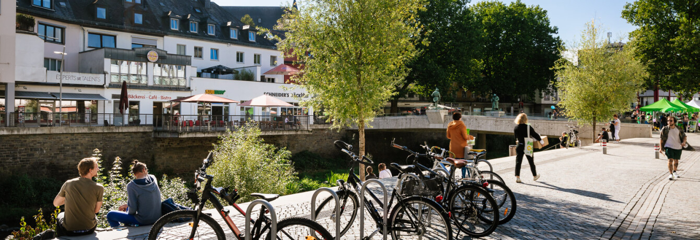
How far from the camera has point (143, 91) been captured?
3198 cm

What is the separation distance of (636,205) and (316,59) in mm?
8296

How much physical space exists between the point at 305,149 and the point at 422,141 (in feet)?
44.0

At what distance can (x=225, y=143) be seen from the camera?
15820 mm

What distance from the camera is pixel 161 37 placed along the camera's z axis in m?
35.7

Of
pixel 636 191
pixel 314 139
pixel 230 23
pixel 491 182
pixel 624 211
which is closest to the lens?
pixel 491 182

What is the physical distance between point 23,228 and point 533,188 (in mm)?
9674

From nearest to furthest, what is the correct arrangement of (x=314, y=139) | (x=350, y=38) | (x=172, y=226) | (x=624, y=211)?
1. (x=172, y=226)
2. (x=624, y=211)
3. (x=350, y=38)
4. (x=314, y=139)

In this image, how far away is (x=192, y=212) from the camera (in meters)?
4.16

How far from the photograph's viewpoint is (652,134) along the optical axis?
31562 mm

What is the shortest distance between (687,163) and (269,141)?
23332 millimetres

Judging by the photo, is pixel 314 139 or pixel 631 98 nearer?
pixel 631 98

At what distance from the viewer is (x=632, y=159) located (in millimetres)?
16547

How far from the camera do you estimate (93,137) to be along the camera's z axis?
24000 millimetres

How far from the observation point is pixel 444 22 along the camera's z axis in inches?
1576

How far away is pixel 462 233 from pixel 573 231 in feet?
5.23

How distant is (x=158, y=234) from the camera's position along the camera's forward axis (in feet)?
14.1

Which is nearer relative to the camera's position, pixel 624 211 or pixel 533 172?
pixel 624 211

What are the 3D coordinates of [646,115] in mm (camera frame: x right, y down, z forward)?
(26468, -396, 41969)

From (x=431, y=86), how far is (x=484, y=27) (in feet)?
50.9

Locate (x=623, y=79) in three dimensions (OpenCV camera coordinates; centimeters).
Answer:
(1512, -224, 2598)

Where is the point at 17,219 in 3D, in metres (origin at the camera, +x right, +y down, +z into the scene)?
(-13.02, 3.90, 18.41)

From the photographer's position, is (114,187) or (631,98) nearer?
(114,187)
